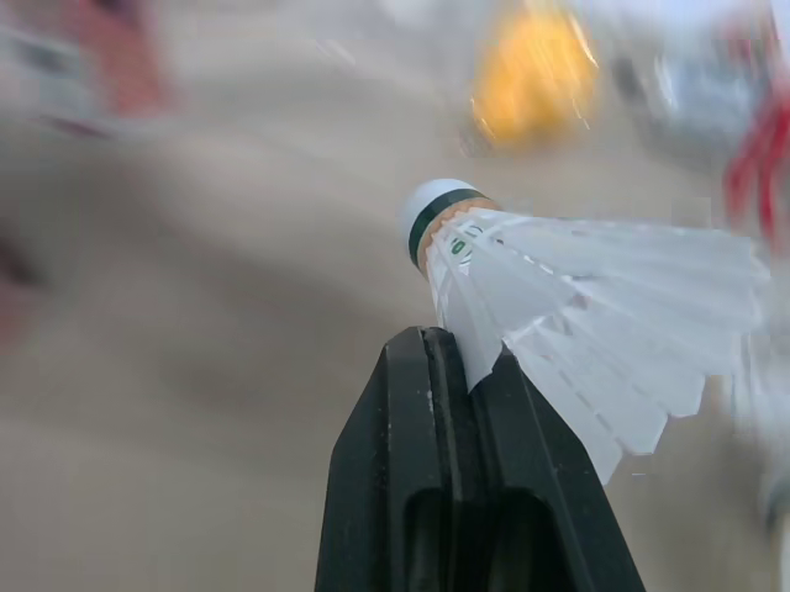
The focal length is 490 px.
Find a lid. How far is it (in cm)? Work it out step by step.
Position in the image: (435, 196)
Endpoints: (405, 238), (464, 181)
Span in the image = √((464 − 405)² + (238 − 181)²) = 82 px
Actual span ≈ 2.1 cm
Distance = focal length × actual span ÷ span in the image = 490 × 2.1 ÷ 82 = 12.5 cm
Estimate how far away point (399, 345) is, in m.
0.076
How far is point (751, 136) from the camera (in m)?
0.302
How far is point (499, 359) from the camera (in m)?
0.074
